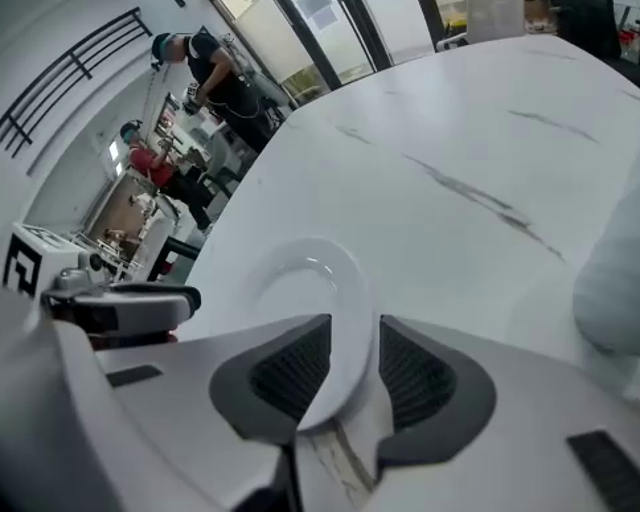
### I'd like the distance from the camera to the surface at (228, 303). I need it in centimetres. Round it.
~25 cm

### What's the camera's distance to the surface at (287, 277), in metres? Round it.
~0.20 m

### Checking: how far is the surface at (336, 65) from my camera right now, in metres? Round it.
~2.00 m

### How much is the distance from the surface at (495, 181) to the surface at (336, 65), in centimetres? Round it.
~318 cm

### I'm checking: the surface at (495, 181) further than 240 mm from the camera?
no

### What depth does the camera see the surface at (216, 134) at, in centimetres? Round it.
~131 cm

